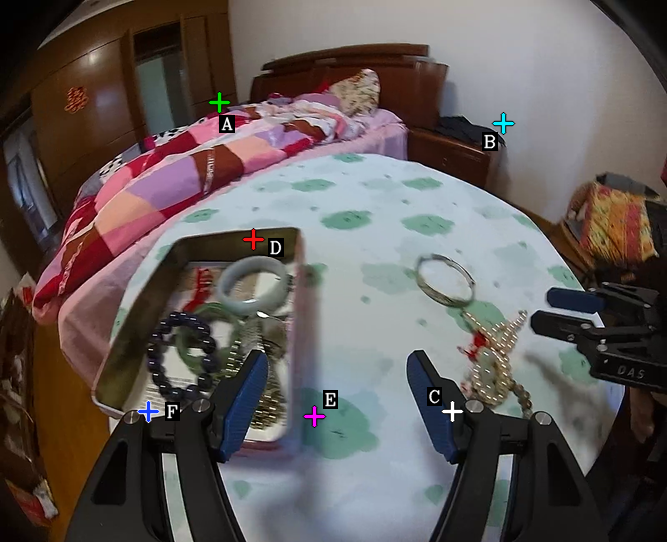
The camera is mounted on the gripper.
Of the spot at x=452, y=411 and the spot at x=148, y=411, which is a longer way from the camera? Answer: The spot at x=148, y=411
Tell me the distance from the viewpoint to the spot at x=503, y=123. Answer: About 1.100 meters
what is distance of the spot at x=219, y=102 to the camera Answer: About 2.371 meters
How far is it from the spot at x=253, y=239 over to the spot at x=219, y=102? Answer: About 3.417 meters
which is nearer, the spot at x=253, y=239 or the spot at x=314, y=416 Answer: The spot at x=314, y=416
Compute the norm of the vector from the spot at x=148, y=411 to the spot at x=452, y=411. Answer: About 0.202 meters
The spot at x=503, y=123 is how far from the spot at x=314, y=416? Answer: About 1.801 meters
